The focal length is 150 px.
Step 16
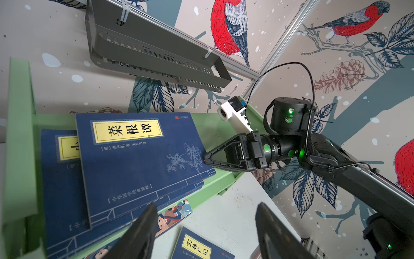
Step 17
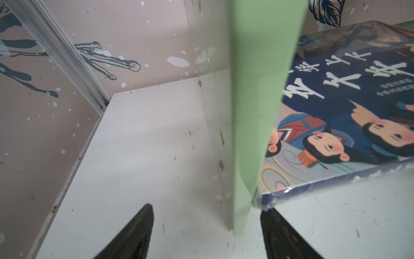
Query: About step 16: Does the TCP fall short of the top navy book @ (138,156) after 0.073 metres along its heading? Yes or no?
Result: yes
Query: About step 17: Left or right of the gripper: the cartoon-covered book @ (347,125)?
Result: right
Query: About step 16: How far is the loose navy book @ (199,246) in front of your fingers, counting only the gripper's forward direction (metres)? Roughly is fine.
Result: 0.18 metres
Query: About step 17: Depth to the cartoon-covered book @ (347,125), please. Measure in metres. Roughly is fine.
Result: 0.10 metres
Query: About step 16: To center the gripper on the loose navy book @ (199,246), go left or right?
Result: left
